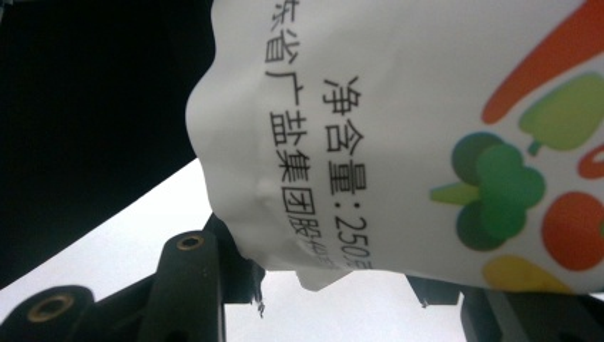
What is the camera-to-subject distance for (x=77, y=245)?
35.0 centimetres

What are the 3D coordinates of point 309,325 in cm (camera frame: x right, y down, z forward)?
(0.5, 10.3, 20.4)

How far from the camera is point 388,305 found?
8.03 inches

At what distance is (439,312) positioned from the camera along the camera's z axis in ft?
0.629

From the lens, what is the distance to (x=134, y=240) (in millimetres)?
336

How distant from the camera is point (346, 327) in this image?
198mm

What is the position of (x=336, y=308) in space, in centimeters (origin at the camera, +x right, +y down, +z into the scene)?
(2.4, 9.4, 21.1)

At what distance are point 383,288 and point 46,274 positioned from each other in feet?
1.103

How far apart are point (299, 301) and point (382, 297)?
0.058 metres

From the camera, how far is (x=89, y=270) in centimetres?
30.7

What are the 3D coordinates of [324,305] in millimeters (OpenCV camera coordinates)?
(16, 94, 215)

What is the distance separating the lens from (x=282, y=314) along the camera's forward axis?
216mm

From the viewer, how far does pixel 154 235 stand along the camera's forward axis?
335mm

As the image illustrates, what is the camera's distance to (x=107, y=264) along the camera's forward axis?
30.8cm
